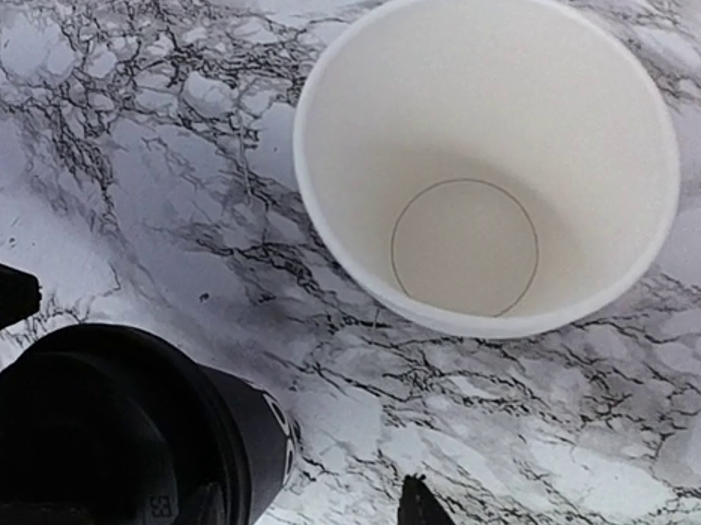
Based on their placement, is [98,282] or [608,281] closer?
[608,281]

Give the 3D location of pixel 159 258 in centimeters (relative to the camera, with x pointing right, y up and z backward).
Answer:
(-9.8, 0.2, -25.4)

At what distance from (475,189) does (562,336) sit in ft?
0.248

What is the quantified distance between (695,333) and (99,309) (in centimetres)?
30.0

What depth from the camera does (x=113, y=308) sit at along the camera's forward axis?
0.828ft

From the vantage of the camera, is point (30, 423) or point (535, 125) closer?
point (30, 423)

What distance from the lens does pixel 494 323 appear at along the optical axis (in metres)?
0.099

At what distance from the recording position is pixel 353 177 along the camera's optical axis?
5.37 inches

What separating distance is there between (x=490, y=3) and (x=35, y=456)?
0.538ft

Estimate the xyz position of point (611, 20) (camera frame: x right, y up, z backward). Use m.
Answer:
(0.151, 0.134, -0.246)

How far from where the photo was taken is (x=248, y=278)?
0.245 m

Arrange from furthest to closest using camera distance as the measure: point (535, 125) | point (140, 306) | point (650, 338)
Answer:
point (140, 306)
point (650, 338)
point (535, 125)

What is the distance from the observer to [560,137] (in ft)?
0.475

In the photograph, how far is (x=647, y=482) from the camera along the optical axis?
0.637 feet

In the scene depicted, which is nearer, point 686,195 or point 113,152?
point 686,195

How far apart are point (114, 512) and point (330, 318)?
0.142 meters

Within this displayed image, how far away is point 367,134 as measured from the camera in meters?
0.139

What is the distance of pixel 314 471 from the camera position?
0.718ft

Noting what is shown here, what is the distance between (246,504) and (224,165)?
182mm

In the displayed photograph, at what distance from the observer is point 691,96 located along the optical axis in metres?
0.230

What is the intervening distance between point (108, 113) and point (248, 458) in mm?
241

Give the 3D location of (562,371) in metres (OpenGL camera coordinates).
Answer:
(0.094, -0.048, -0.213)

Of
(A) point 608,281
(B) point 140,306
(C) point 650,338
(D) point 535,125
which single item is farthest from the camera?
(B) point 140,306
